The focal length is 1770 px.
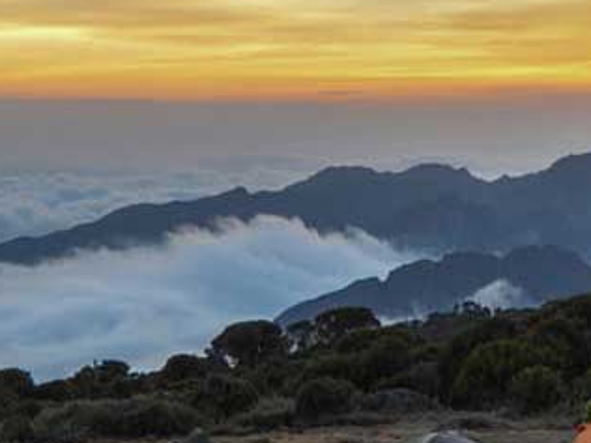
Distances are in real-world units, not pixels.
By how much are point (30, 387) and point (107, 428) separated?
10248 mm

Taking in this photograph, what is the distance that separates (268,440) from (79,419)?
14.5ft

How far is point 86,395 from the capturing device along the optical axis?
1441 inches

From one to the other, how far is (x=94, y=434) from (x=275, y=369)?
9.14 meters

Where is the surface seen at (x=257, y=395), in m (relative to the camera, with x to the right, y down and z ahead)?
(-0.70, 3.19, 32.45)

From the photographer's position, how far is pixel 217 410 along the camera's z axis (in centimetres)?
3082

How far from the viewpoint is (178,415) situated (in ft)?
94.4

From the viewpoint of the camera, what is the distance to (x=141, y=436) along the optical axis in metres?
28.3

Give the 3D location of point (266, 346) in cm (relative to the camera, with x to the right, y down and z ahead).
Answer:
(-74, 324, 4580)

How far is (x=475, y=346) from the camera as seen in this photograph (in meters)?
32.2

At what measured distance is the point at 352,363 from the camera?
112 feet

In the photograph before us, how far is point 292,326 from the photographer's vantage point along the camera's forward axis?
161ft

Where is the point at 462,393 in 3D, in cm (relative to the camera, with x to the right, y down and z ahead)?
(280, 288, 2952)

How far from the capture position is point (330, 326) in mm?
47822

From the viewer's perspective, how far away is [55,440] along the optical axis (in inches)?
1098
